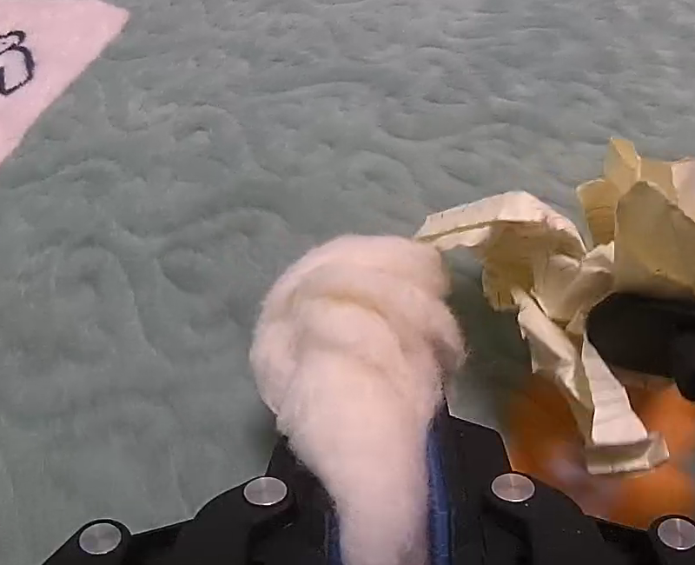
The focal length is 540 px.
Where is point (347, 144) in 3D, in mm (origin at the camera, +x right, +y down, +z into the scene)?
(0, -46, 176)

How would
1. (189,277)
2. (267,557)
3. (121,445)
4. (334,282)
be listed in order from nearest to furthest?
(267,557)
(334,282)
(121,445)
(189,277)

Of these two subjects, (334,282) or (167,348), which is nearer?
(334,282)

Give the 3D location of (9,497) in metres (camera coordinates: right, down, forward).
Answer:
(-0.091, 0.058, 0.114)

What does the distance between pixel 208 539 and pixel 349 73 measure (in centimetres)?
17.3

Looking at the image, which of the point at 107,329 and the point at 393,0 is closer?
the point at 107,329

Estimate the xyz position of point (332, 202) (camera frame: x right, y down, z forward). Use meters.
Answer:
(-0.005, -0.024, 0.164)

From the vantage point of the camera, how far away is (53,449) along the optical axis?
122mm

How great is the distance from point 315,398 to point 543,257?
0.06m

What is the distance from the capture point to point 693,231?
3.27 inches

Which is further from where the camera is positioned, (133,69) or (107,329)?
(133,69)

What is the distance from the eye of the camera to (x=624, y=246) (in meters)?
0.09

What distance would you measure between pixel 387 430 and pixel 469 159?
0.12 metres

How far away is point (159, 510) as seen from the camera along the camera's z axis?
11.8 cm

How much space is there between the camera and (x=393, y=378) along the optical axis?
90mm

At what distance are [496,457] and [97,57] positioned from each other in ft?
0.69

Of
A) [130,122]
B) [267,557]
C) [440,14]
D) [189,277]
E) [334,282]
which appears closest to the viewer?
[267,557]

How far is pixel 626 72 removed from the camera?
0.20 m

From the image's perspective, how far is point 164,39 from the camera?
7.93 inches

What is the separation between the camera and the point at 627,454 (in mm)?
92

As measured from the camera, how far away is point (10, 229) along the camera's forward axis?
153 millimetres

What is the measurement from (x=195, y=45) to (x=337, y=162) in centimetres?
8.8

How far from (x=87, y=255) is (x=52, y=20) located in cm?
14.6
